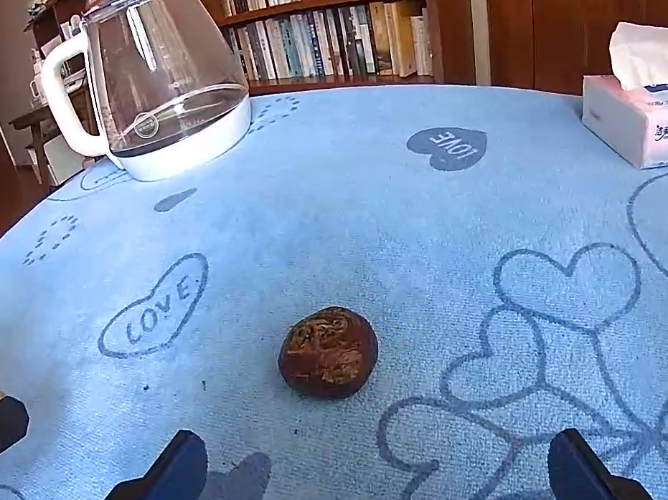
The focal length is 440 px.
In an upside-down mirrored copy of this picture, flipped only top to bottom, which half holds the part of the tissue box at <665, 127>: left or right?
right
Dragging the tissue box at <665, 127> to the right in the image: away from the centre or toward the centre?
away from the centre
